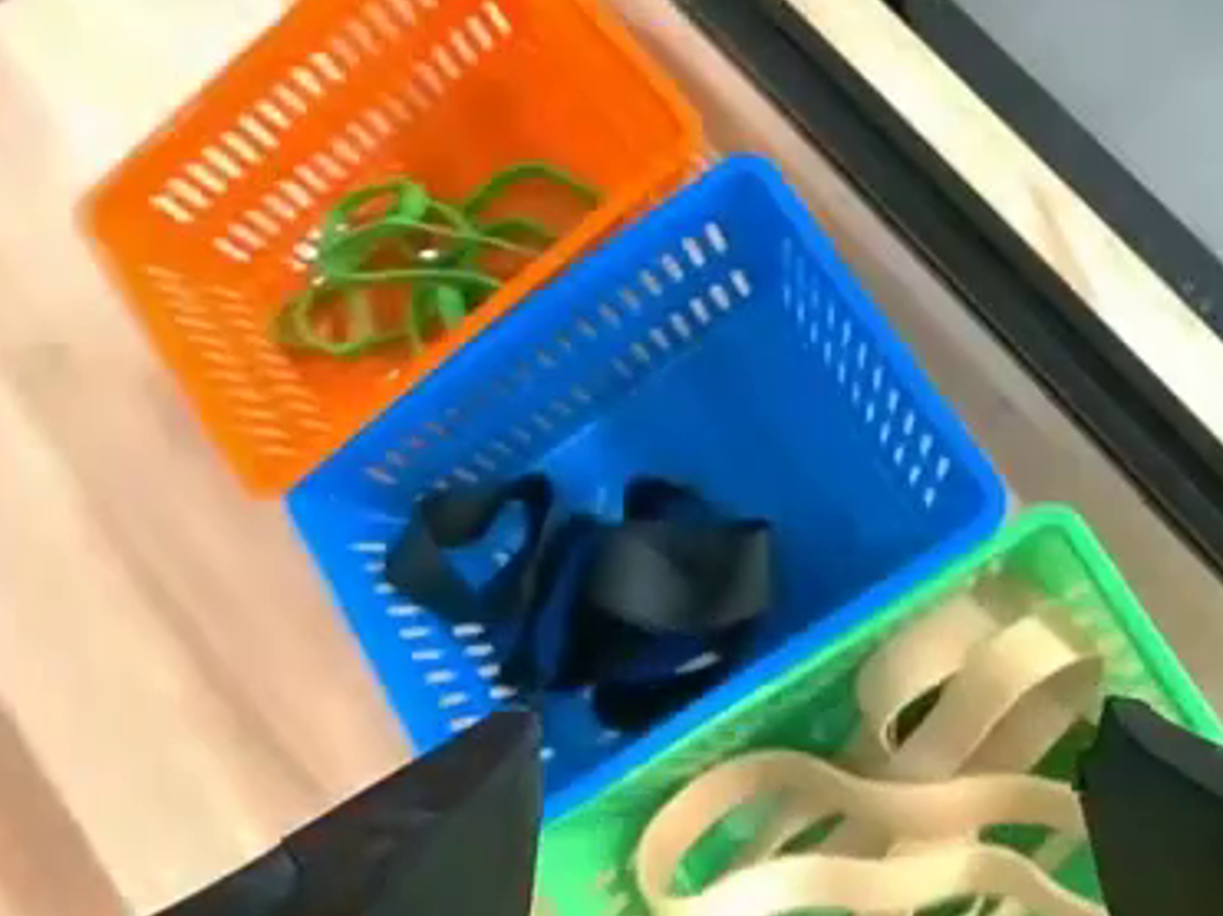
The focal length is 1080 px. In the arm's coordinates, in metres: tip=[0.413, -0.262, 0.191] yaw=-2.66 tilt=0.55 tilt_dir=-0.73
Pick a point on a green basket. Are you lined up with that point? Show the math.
Green basket: pixel (918, 848)
Where the gripper would land: (904, 742)
Offset right in the image ≈ 0.003 m
Offset up in the image ≈ -0.025 m
Image right, in the arm's axes = (cos(yaw), sin(yaw)) = (cos(-2.66), sin(-2.66)) = (-0.886, -0.463)
Image up, in the arm's axes = (-sin(yaw), cos(yaw)) = (0.463, -0.886)
Move = offset right * image right + offset up * image up = 0.003 * (-0.886, -0.463) + (-0.025) * (0.463, -0.886) = (-0.014, 0.021) m
New position = tip + move = (0.413, -0.262) + (-0.014, 0.021) = (0.399, -0.241) m
Distance to move = sqrt((-0.014)^2 + 0.021^2) = 0.025 m
Lined up (within 0.02 m)? 0.025 >= 0.02, so no
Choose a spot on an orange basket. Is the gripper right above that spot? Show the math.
Orange basket: pixel (390, 176)
Where the gripper would land: (904, 742)
Offset right in the image ≈ -0.160 m
Offset up in the image ≈ 0.180 m
Image right, in the arm's axes = (cos(yaw), sin(yaw)) = (cos(-2.66), sin(-2.66)) = (-0.886, -0.463)
Image up, in the arm's axes = (-sin(yaw), cos(yaw)) = (0.463, -0.886)
Move = offset right * image right + offset up * image up = -0.160 * (-0.886, -0.463) + 0.180 * (0.463, -0.886) = (0.225, -0.085) m
New position = tip + move = (0.413, -0.262) + (0.225, -0.085) = (0.638, -0.347) m
Distance to move = sqrt(0.225^2 + (-0.085)^2) = 0.241 m
Lined up (within 0.02 m)? 0.241 >= 0.02, so no
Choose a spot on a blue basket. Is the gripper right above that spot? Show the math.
Blue basket: pixel (651, 499)
Where the gripper would land: (904, 742)
Offset right in the image ≈ -0.070 m
Offset up in the image ≈ 0.068 m
Image right, in the arm's axes = (cos(yaw), sin(yaw)) = (cos(-2.66), sin(-2.66)) = (-0.886, -0.463)
Image up, in the arm's axes = (-sin(yaw), cos(yaw)) = (0.463, -0.886)
Move = offset right * image right + offset up * image up = -0.070 * (-0.886, -0.463) + 0.068 * (0.463, -0.886) = (0.094, -0.028) m
New position = tip + move = (0.413, -0.262) + (0.094, -0.028) = (0.507, -0.290) m
Distance to move = sqrt(0.094^2 + (-0.028)^2) = 0.098 m
Lined up (within 0.02 m)? 0.098 >= 0.02, so no
